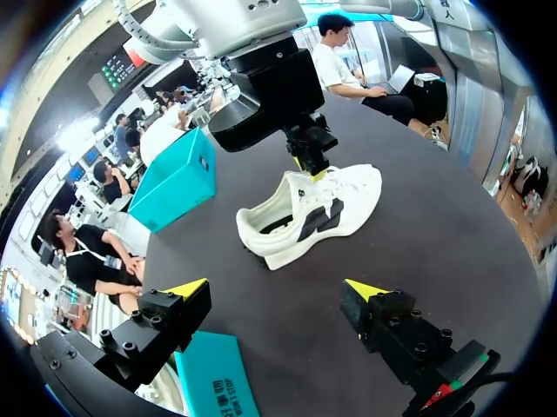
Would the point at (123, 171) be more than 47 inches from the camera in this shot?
Yep.
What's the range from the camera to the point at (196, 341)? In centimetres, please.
Approx. 18.5 centimetres.
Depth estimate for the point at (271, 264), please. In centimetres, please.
Approx. 32.9 centimetres.
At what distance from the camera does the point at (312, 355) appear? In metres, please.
Approx. 0.216 metres.
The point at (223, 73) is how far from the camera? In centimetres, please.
Approx. 257.9 centimetres.
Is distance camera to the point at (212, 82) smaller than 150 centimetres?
Nope.
